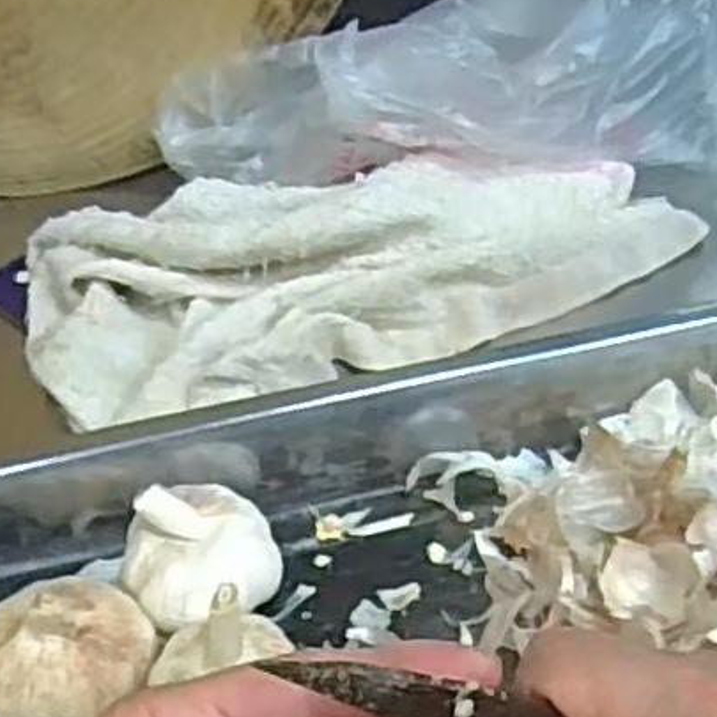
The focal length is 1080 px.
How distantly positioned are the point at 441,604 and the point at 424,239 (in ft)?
0.616

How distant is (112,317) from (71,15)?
18.1cm

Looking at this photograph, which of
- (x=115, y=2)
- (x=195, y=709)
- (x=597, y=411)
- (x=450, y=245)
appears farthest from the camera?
(x=115, y=2)

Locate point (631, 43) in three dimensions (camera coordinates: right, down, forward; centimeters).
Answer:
(13.6, -15.7, 53.7)

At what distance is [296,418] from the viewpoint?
439mm

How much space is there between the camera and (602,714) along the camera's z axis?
21.0cm

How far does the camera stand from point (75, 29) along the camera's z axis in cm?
59.6

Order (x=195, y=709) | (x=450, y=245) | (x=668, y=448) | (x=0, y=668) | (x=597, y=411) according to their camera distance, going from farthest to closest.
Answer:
(x=450, y=245), (x=597, y=411), (x=668, y=448), (x=0, y=668), (x=195, y=709)

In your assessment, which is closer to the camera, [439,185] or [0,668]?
[0,668]

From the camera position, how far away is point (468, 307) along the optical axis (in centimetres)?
53.6

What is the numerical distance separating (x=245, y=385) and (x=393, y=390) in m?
0.079

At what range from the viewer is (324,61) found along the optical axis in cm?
54.3

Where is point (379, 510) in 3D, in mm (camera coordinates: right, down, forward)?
(9, 63, 447)

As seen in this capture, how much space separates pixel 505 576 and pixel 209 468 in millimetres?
126

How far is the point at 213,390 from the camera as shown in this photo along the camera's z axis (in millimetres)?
493

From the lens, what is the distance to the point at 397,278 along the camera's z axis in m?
0.515

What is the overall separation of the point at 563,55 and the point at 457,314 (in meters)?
0.134

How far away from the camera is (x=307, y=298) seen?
1.684 feet

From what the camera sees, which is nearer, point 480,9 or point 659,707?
point 659,707

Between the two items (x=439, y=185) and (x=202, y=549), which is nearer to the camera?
(x=202, y=549)

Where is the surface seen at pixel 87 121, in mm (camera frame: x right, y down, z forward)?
(-153, -134, 632)

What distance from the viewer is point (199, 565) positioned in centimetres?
39.5

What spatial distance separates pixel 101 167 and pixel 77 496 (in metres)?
0.252
